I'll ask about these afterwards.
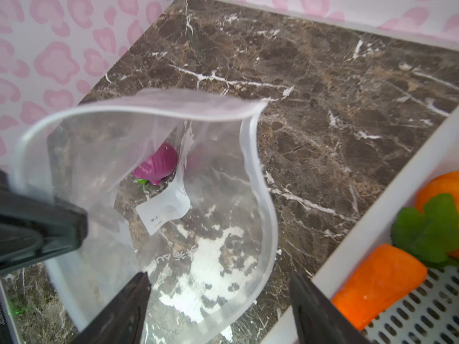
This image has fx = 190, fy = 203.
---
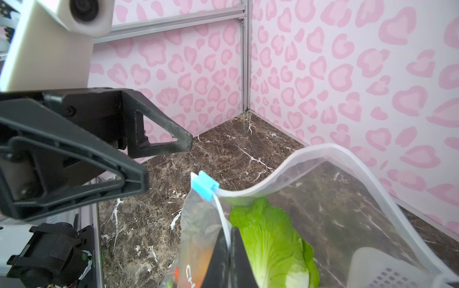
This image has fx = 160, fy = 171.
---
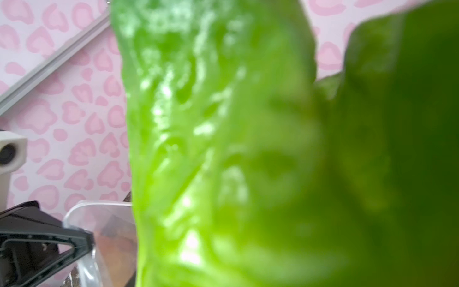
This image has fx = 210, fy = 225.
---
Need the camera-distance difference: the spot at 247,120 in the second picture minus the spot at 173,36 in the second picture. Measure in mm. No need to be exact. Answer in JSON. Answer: {"result_mm": 227}
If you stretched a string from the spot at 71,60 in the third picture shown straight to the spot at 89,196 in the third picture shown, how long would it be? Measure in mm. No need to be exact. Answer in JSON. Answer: {"result_mm": 392}
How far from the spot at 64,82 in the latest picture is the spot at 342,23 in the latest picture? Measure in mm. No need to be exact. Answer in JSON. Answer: {"result_mm": 695}
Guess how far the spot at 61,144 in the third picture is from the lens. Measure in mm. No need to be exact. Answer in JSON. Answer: {"result_mm": 571}
